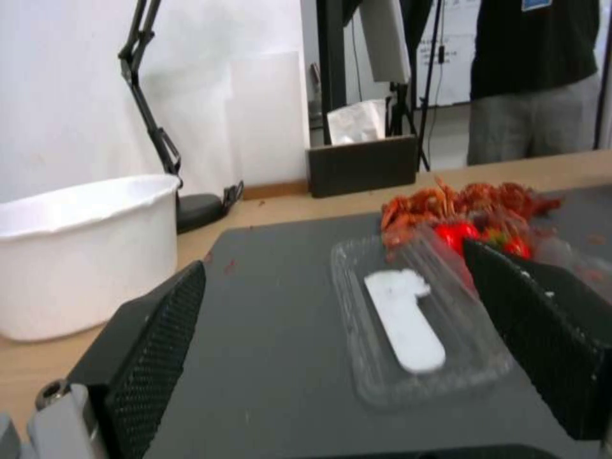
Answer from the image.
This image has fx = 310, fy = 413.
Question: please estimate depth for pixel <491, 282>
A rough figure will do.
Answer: 4 inches

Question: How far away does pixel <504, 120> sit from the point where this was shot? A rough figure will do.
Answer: 44 inches

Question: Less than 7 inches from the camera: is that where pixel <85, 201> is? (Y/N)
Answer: N

